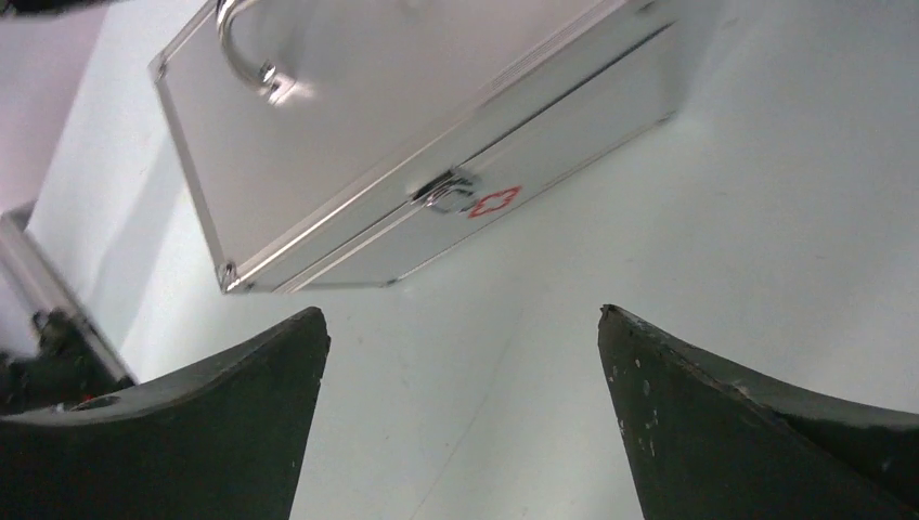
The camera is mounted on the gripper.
the latch near (450, 195) forward distance from tips along the approach axis:
4 in
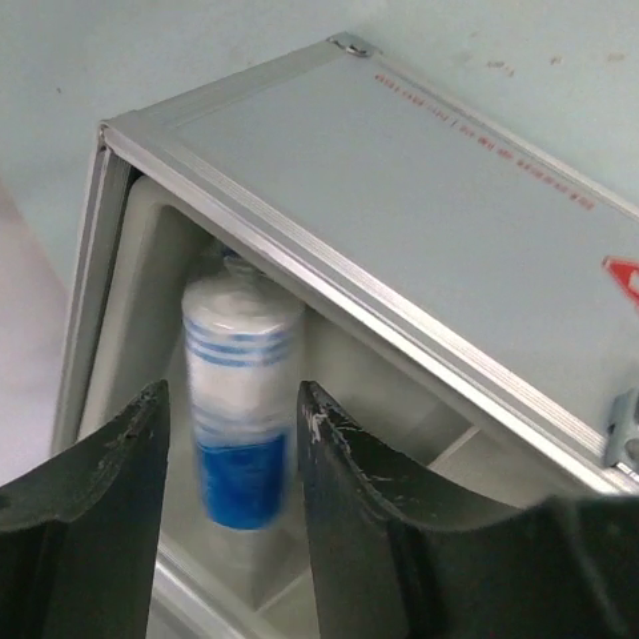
the open medicine kit near (469, 200) forward distance from tips along the approach axis:
1 in
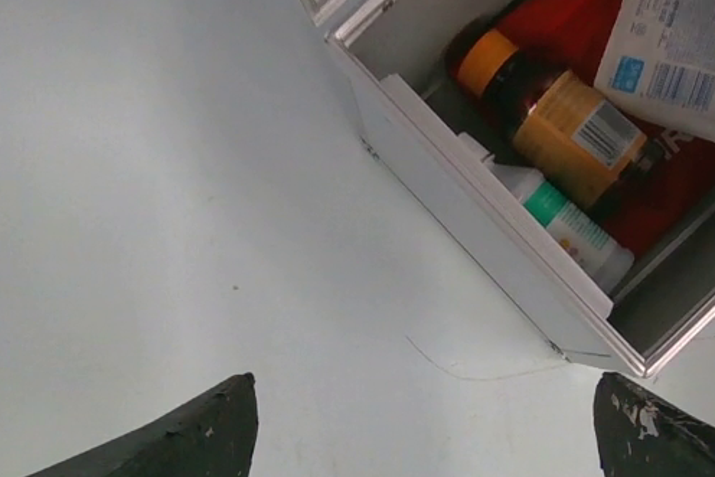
the case near (479, 224) forward distance from tips along the approach axis:
4 in
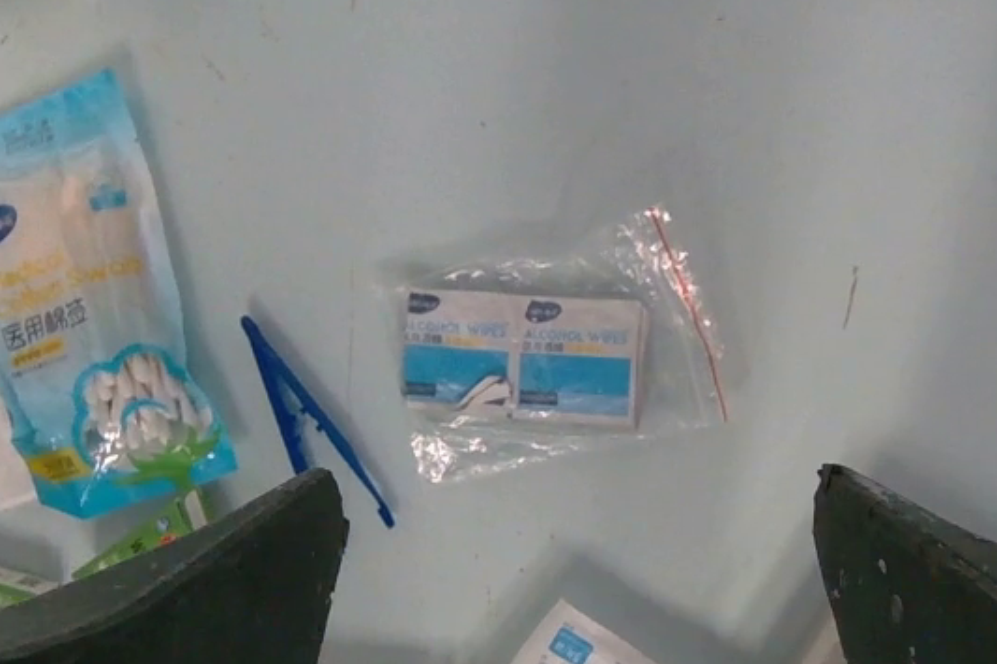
the blue swab packet near (79, 296) forward distance from tips along the approach axis:
6 in
